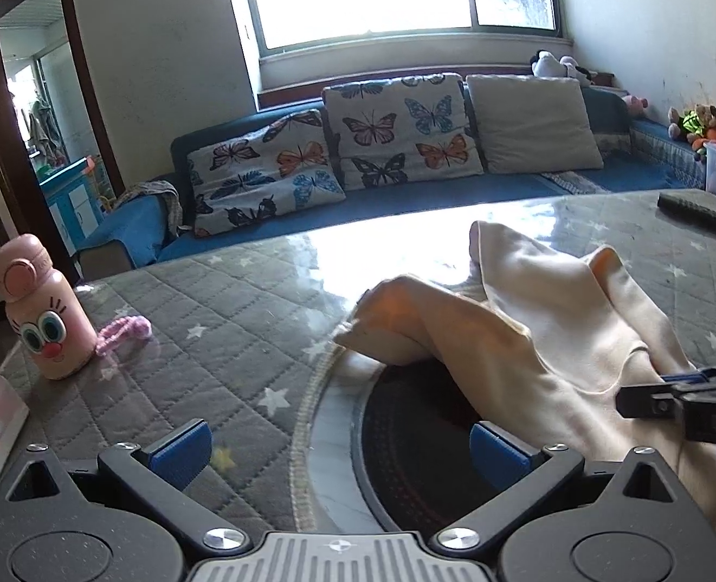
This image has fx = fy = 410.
- Need depth of the spot at (77, 409) from the camera.
- Somewhere near 29.5 centimeters.
- Quick one: the spot at (536, 5) nearer the lens than the spot at (306, 109)?
- No.
- Give a pixel on a cream garment, and its distance along the optical axis in cm.
- (529, 336), 26.0 centimeters
- For this image, determine the depth of the quilted table at (209, 325).
- It's 37.9 centimeters away.
